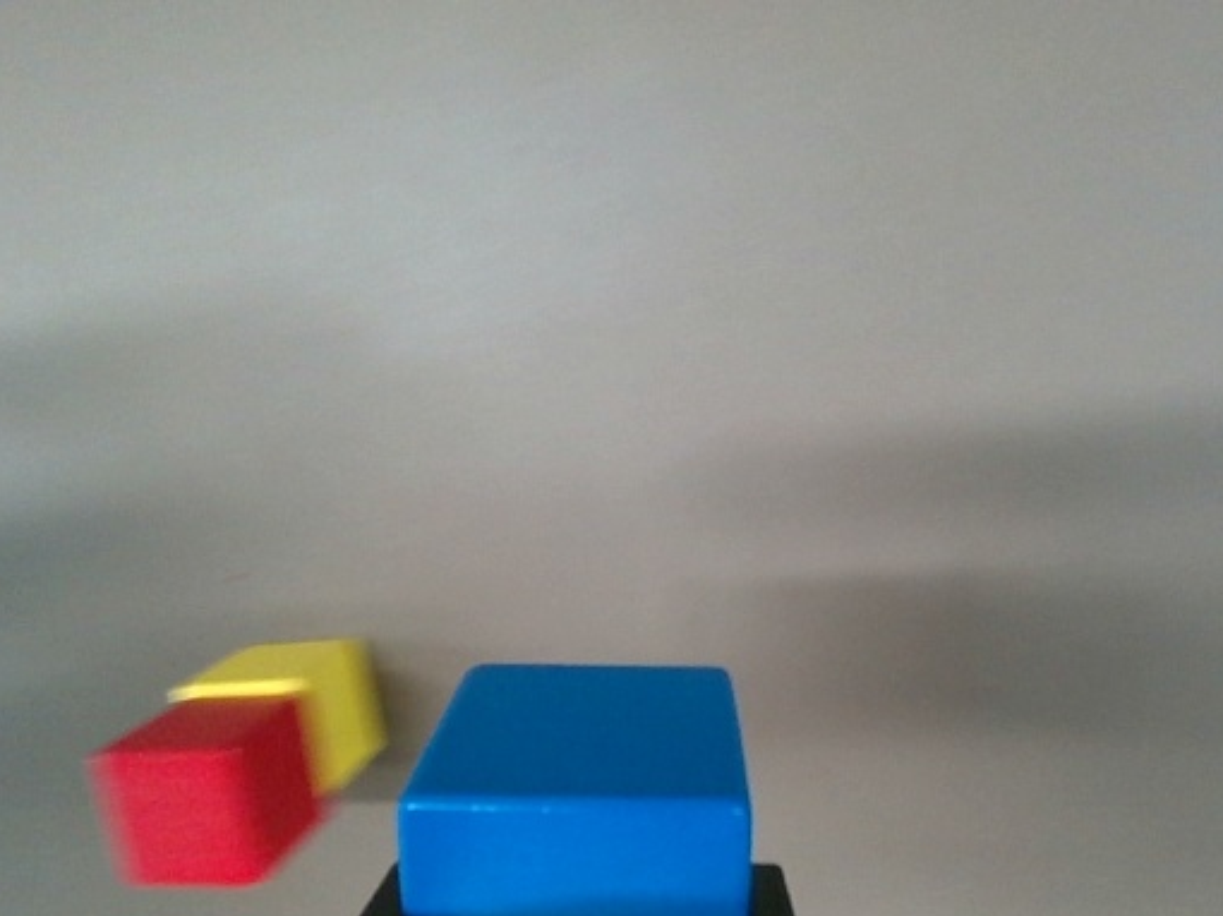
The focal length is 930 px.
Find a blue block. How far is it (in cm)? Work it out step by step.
Pixel: (576, 828)
Edge pixels: (401, 874), (749, 874)
Size in pixels = 749 - 401 = 348 px
Physical size ≈ 4.9 cm
Distance from the camera = focal length * physical size / size in pixels = 930 * 4.9 / 348 = 13.1 cm
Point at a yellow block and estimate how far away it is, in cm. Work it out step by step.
Pixel: (324, 672)
Edge pixels: (236, 653), (382, 744)
Size in pixels = sqrt((382 - 236)^2 + (744 - 653)^2) = 172 px
Physical size ≈ 6.9 cm
Distance from the camera = focal length * physical size / size in pixels = 930 * 6.9 / 172 = 37.3 cm
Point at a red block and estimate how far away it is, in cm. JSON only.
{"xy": [207, 802], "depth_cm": 29.1}
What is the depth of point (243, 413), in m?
0.361
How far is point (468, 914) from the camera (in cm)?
13.1
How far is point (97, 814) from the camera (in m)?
0.425
